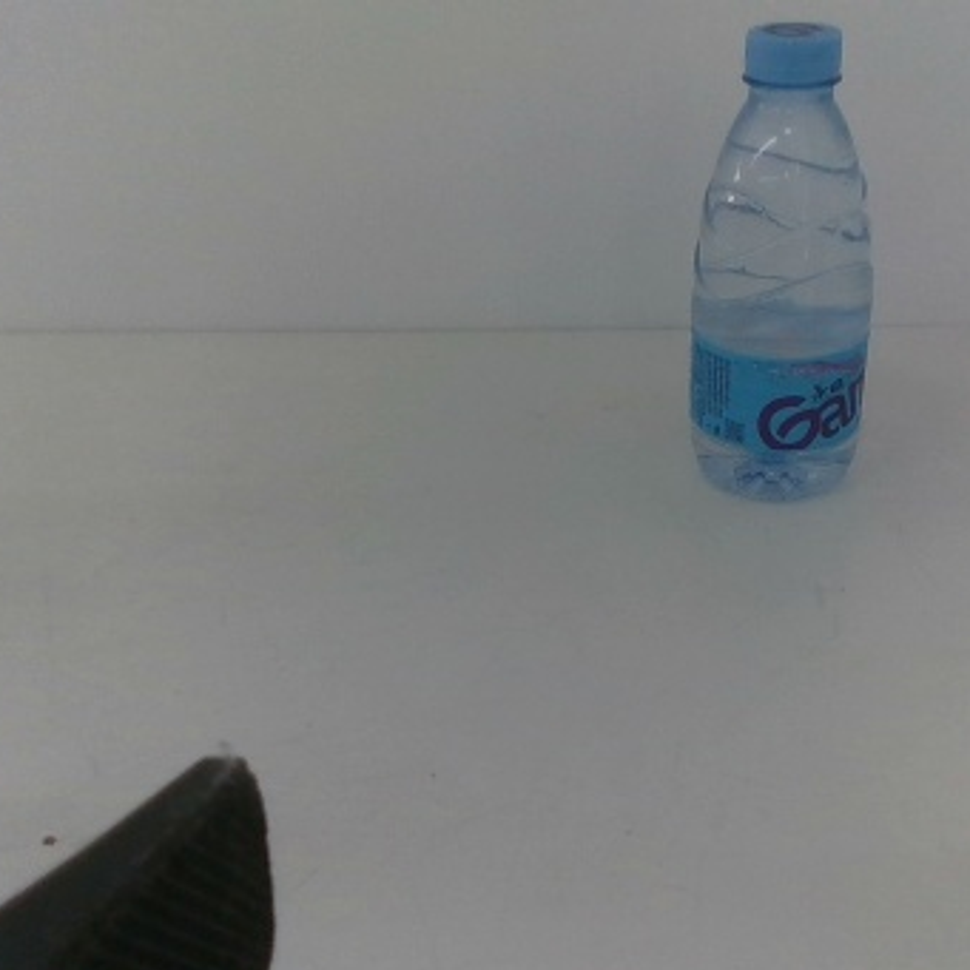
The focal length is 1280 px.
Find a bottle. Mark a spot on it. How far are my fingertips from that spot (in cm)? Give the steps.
Where the fingertips would meet: pixel (655, 865), depth ≈ 11.9 cm
Bottle: pixel (780, 302), depth ≈ 44.3 cm
Forward = object depth − fingertip depth = 44.3 − 11.9 = 32.4 cm
Right of the fingertips ≈ 6.3 cm
Down from the fingertips ≈ -10.6 cm
Distance = √(forward² + right² + down²) = √(32.4² + 6.3² + (-10.6)²) = 34.7 cm
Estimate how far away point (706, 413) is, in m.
0.470
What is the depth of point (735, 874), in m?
0.326
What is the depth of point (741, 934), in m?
0.309
